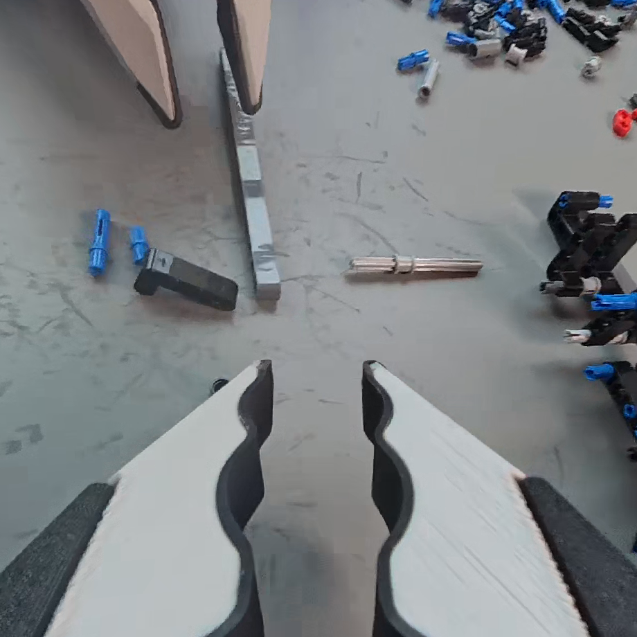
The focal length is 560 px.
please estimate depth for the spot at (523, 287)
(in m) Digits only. 0.23
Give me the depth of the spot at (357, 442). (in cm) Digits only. 18
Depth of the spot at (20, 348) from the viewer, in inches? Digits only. 7
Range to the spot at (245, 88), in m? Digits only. 0.20
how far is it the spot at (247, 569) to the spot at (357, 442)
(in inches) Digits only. 4
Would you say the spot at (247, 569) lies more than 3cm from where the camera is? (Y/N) Y
